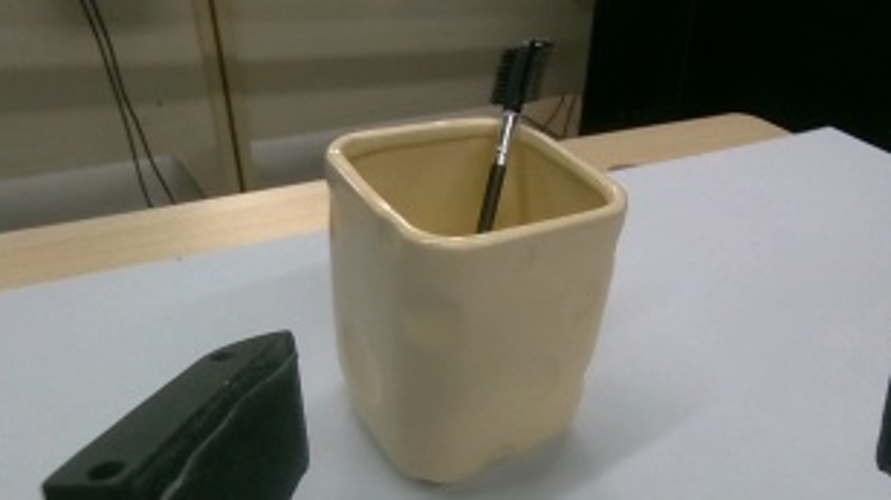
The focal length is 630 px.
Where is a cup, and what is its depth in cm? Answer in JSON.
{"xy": [470, 307], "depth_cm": 18.0}
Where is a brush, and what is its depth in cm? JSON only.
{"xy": [519, 73], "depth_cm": 23.4}
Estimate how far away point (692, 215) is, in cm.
44.1
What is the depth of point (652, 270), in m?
0.38
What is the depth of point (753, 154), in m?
0.55
